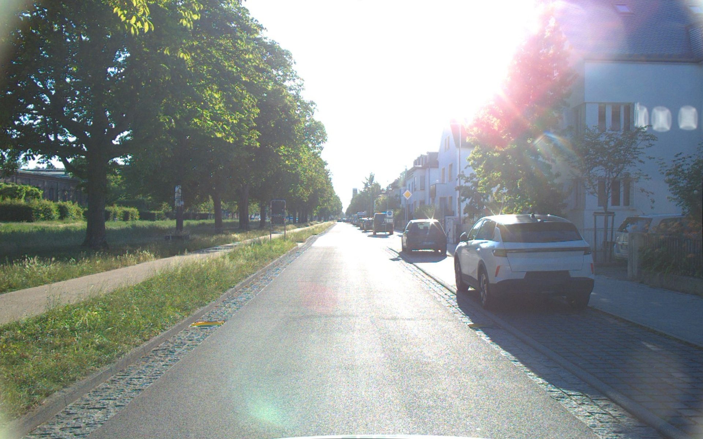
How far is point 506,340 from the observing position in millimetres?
7899

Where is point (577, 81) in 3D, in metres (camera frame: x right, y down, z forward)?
(9.21, -5.37, 24.78)

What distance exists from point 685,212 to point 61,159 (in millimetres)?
19532

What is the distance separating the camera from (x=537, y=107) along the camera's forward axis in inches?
889

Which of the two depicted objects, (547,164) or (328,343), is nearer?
(328,343)

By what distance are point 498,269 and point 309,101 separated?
40055mm

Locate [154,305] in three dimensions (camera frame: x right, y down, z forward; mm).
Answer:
(-3036, 1273, 8846)

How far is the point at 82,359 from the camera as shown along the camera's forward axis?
19.6ft

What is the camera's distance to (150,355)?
6.95 metres

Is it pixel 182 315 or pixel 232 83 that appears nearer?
pixel 182 315

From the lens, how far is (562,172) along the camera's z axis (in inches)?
1041

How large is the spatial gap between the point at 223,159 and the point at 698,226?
1069 inches

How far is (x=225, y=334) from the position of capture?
813 cm

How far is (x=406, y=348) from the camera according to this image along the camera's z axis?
7245 mm

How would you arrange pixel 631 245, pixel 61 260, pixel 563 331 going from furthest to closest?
pixel 61 260
pixel 631 245
pixel 563 331

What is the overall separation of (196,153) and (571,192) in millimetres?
18261

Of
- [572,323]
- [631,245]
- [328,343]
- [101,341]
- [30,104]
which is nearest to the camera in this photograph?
[101,341]

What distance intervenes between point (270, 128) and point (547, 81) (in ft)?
57.8

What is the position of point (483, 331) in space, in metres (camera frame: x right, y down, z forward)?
(1.84, 1.61, 8.59)

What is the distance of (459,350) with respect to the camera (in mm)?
7374

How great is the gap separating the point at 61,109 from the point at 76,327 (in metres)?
14.9

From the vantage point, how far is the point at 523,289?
32.7 feet

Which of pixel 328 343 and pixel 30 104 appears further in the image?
pixel 30 104
